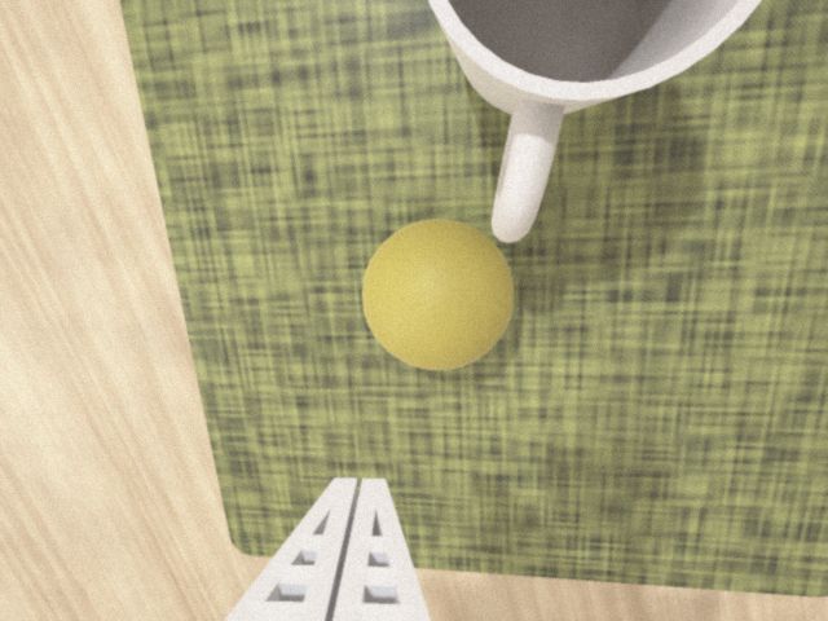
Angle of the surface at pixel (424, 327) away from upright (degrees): 82 deg
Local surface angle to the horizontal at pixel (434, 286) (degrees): 23 deg
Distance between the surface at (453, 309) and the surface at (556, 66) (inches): 4 inches
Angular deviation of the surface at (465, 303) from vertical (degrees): 65 deg
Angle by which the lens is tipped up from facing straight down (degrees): 20 deg
